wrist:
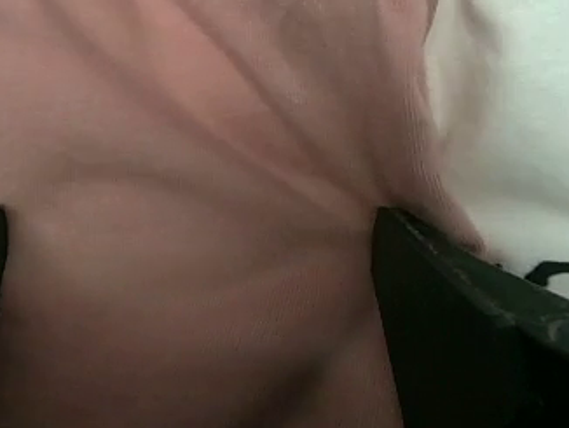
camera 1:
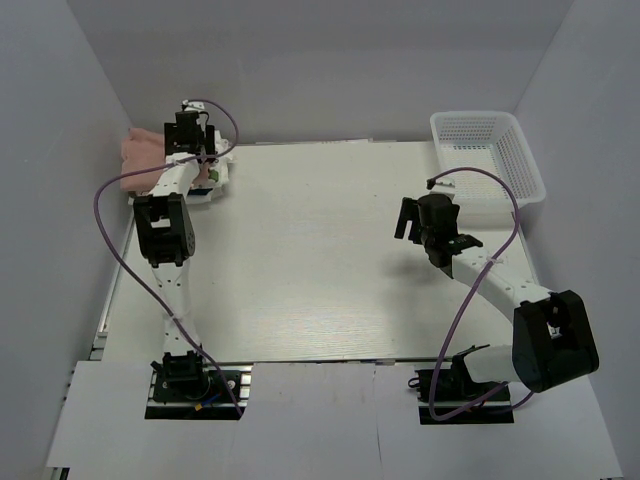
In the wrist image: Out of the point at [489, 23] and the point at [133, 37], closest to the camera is the point at [489, 23].
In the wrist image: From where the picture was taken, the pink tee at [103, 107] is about 146 mm away.
